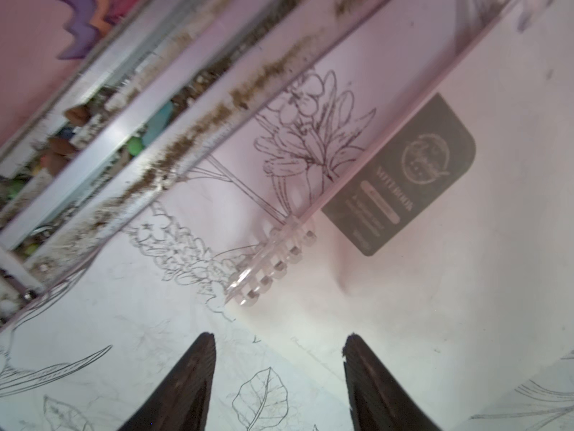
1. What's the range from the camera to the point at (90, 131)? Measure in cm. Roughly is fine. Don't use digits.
fourteen centimetres
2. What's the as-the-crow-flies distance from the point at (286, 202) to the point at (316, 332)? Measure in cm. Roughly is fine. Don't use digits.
six centimetres
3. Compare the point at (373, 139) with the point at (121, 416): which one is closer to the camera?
the point at (373, 139)
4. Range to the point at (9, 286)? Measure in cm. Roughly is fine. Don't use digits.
fourteen centimetres
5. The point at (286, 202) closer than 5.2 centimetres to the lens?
nope
